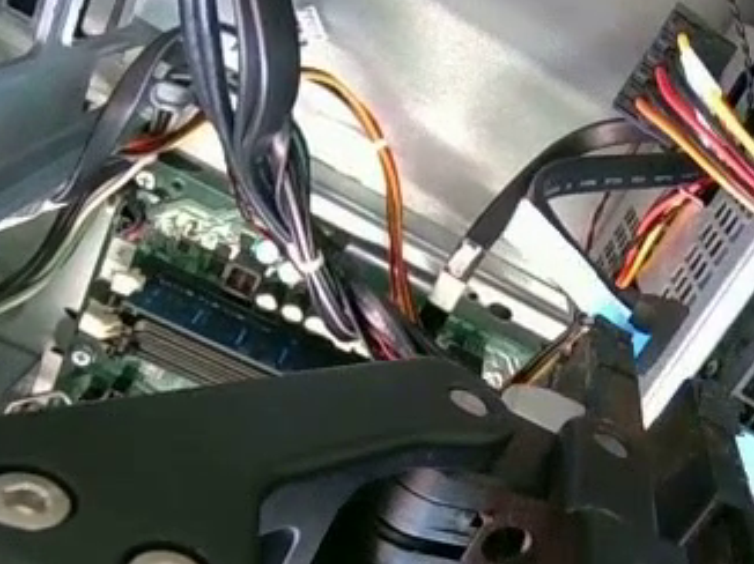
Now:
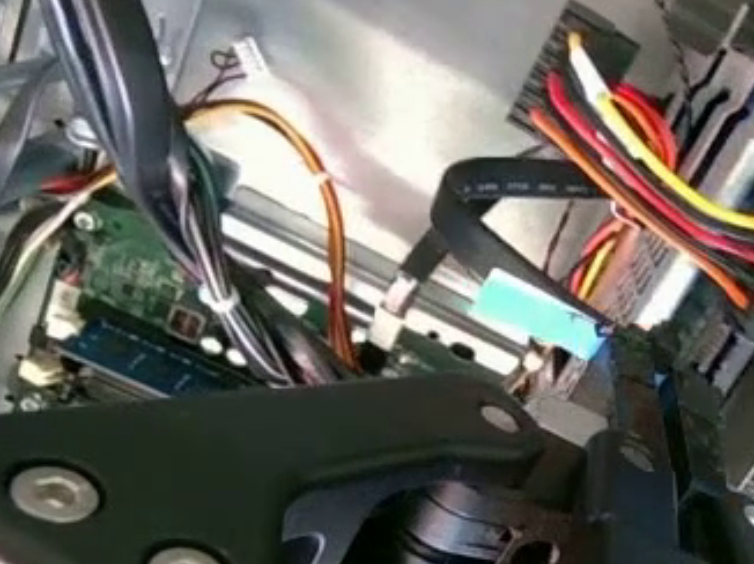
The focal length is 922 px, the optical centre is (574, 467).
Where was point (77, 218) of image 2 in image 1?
[139, 177]
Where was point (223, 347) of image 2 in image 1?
[278, 305]
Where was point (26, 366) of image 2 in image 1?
[86, 319]
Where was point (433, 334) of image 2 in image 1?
[474, 295]
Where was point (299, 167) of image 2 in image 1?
[358, 134]
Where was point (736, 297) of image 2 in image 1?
out of view
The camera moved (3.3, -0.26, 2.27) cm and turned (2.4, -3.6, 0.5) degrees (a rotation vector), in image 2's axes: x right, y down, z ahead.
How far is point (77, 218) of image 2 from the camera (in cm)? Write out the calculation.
Same point in image 1: (139, 177)
Lens distortion: small
Without the rotation = (139, 177) rotated by (-2.4, 3.6, -0.5) degrees = (210, 229)
Parallax in x = 210 − 77 = 133 px
Pixels from centre = 210 − 574 = -364 px
Depth = (focal length × move right − pixels from centre × move ahead) ÷ parallax = (922 × 3.3 − (-364) × 2.27) ÷ 133 = (3042.6 − (-826.28)) ÷ 133 = 3868.88 ÷ 133 = 29.1 cm
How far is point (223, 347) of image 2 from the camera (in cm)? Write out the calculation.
Same point in image 1: (278, 305)
Lens distortion: small
Without the rotation = (278, 305) rotated by (-2.4, 3.6, -0.5) degrees = (341, 349)
Parallax in x = 341 − 223 = 118 px
Pixels from centre = 341 − 574 = -233 px
Depth = (focal length × move right − pixels from centre × move ahead) ÷ parallax = (922 × 3.3 − (-233) × 2.27) ÷ 118 = (3042.6 − (-528.91)) ÷ 118 = 3571.51 ÷ 118 = 30.3 cm
